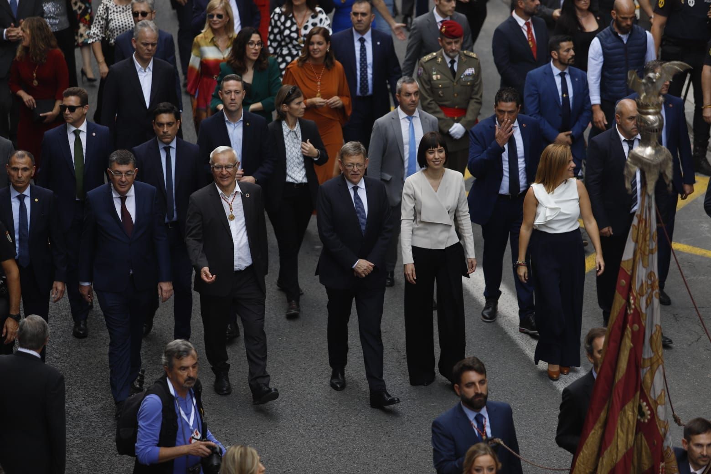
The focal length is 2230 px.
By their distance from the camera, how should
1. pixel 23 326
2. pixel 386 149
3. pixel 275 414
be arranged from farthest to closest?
1. pixel 386 149
2. pixel 275 414
3. pixel 23 326

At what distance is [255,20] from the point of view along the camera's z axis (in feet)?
92.2

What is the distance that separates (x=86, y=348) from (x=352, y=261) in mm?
3305

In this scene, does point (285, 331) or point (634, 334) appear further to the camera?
point (285, 331)

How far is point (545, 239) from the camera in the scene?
19.2 m

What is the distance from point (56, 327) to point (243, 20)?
751 cm

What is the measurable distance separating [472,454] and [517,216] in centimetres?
881

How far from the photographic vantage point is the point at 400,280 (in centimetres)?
2344

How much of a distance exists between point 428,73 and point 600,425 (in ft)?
38.1

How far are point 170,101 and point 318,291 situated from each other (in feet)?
8.14

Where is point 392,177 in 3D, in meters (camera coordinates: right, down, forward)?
(0.36, -0.59, 21.80)

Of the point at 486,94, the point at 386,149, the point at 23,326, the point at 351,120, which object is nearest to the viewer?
the point at 23,326

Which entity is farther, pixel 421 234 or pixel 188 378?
pixel 421 234

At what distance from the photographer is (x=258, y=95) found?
2372 centimetres

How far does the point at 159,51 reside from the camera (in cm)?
2447

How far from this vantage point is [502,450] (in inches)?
549

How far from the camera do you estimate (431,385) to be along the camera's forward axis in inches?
764

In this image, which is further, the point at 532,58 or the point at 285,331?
the point at 532,58

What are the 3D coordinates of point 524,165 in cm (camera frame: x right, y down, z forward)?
(162, -68, 2136)

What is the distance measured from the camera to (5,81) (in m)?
26.2

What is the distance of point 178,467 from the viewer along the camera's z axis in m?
14.2

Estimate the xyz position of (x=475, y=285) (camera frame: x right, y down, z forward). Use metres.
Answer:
(1.25, 0.50, 23.11)

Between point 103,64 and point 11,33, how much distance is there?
1.38m
